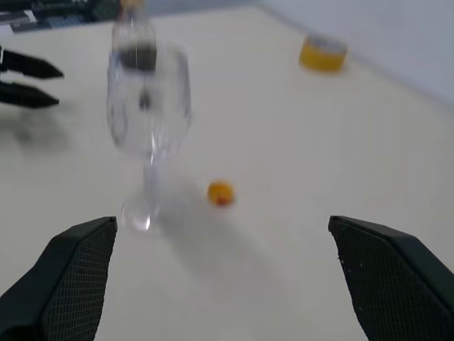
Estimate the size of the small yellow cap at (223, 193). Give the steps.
Actual span: about 3.1 cm
Edge pixels: (207, 193), (234, 193)
Apparent span = 234 - 207 = 27 px
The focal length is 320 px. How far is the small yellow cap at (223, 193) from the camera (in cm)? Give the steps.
Distance from the camera = focal length * actual span / apparent span = 320 * 3.1 / 27 = 36.7 cm
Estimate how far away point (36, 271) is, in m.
0.07
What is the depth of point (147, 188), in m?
0.38
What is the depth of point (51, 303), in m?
0.06
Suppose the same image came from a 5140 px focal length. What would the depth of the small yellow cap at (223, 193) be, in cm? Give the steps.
Distance from the camera = focal length * actual span / apparent span = 5140 * 3.1 / 27 = 590.1 cm
